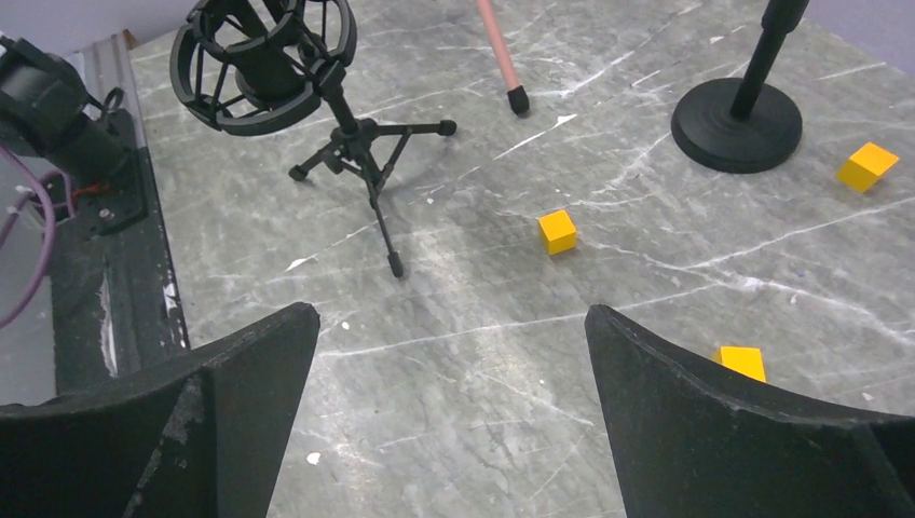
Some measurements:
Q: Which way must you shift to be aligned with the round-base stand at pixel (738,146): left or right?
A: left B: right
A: B
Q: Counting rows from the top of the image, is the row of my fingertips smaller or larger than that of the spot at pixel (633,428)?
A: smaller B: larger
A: A
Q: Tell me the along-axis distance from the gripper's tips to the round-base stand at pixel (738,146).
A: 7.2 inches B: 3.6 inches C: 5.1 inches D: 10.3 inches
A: D
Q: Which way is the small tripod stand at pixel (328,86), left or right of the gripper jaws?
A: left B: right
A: A
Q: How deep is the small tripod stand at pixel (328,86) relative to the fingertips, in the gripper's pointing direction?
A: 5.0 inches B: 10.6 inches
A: A
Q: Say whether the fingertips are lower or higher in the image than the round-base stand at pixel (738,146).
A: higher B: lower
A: B
